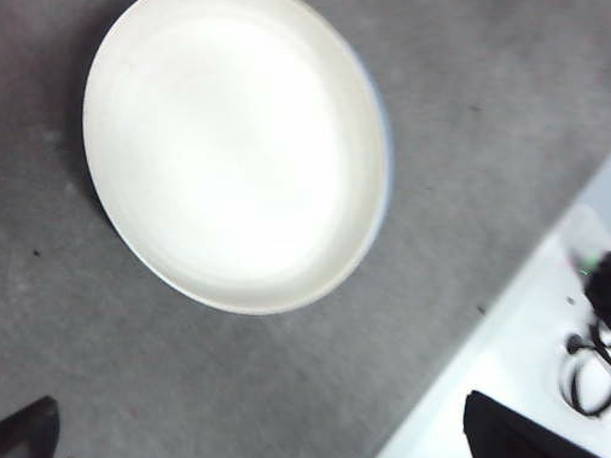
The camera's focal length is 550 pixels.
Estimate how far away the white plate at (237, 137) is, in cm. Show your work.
True size ≈ 20.3 cm
Opposite edges: (86, 150), (390, 150)
Size in pixels = 390 − 86 = 304 px
Distance from the camera = focal length × true size ÷ size in pixels = 550 × 20.3 ÷ 304 = 36.7 cm
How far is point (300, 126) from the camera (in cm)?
38.1
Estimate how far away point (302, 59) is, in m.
0.380
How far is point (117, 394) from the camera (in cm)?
32.8
